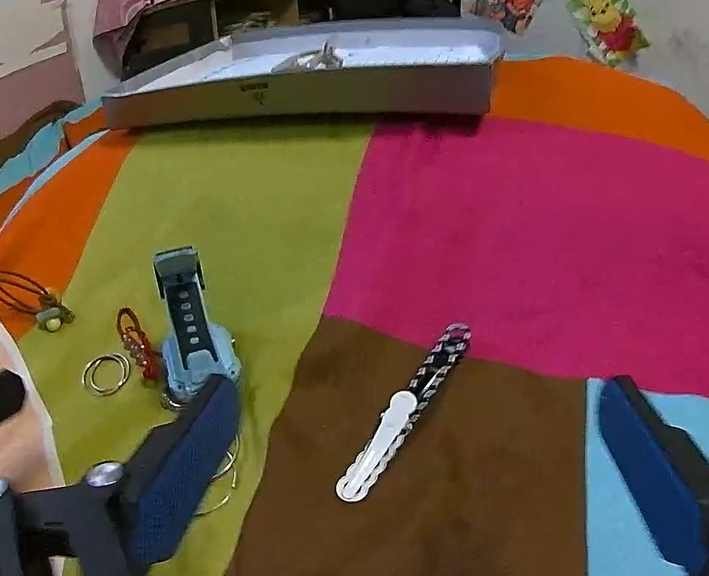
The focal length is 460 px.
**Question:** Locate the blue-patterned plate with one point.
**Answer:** No blue-patterned plate in view.

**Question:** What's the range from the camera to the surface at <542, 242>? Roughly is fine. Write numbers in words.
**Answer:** Two hundred twenty-nine millimetres.

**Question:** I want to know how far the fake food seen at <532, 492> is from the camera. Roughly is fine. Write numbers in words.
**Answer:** Not found.

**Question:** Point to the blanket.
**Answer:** <560, 235>

